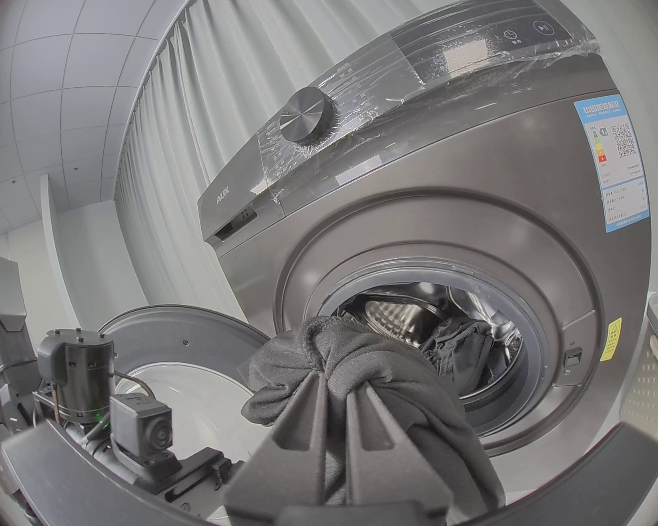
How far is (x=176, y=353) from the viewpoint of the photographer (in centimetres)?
25.5

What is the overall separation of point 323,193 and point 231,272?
0.818ft

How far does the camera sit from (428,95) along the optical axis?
0.414 ft

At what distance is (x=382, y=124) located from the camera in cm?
15.5

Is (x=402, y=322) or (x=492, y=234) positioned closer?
(x=492, y=234)

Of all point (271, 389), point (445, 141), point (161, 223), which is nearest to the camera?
point (271, 389)

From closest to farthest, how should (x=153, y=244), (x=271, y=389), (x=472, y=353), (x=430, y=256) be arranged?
(x=271, y=389)
(x=430, y=256)
(x=472, y=353)
(x=153, y=244)

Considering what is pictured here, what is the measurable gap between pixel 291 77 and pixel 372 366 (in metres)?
1.057

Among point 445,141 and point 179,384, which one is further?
point 179,384

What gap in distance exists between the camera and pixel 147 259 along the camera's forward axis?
228.1 cm

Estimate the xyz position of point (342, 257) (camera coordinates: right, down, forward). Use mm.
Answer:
(16, -7, 242)

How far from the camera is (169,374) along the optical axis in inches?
9.82

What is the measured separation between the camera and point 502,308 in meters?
0.162

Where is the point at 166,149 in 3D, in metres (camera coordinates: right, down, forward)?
(-1.309, -0.904, 1.268)

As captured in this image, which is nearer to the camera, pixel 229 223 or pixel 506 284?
pixel 506 284

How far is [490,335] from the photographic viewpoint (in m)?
0.355

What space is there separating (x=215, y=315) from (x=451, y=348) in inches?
17.42

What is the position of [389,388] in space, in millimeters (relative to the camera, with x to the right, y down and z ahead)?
(24, 50, 74)

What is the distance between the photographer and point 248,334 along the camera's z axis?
12.02 inches

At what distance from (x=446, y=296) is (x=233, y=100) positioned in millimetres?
1261

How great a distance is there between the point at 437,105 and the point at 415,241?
0.405ft

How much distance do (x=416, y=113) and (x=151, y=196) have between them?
8.117 feet

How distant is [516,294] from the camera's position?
0.501 ft
